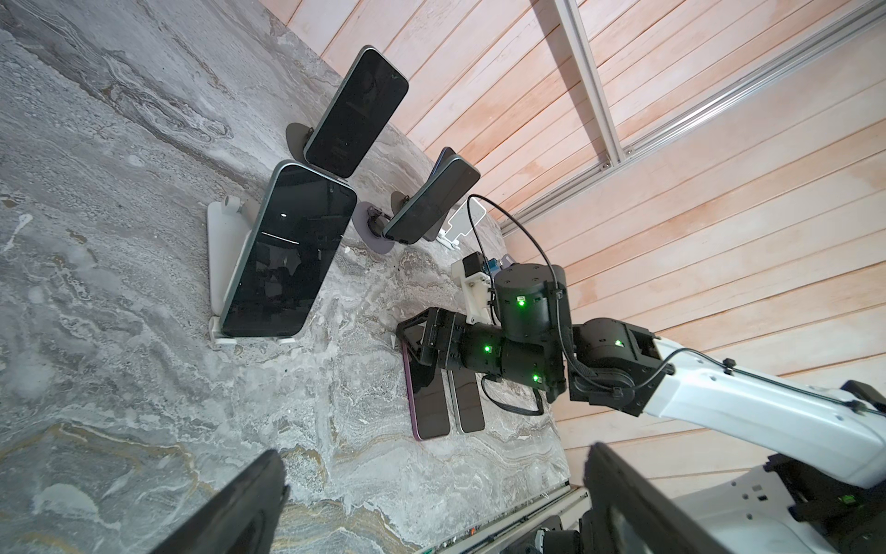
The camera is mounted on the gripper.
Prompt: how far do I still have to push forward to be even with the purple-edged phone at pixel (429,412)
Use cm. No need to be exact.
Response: roughly 24cm

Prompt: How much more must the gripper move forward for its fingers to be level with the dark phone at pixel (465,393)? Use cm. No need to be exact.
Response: roughly 31cm

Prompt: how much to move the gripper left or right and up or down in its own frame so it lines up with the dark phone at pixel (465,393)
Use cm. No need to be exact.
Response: 6cm right, then 28cm down

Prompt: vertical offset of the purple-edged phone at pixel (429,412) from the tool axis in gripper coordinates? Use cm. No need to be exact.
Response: 24cm down

